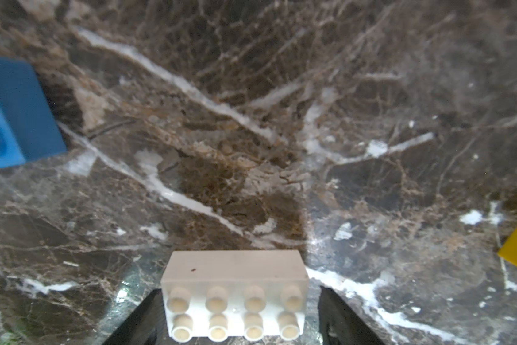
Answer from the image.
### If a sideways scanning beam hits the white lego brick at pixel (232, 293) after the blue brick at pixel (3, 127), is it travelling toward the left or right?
right

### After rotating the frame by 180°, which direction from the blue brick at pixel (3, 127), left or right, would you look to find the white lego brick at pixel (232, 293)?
left

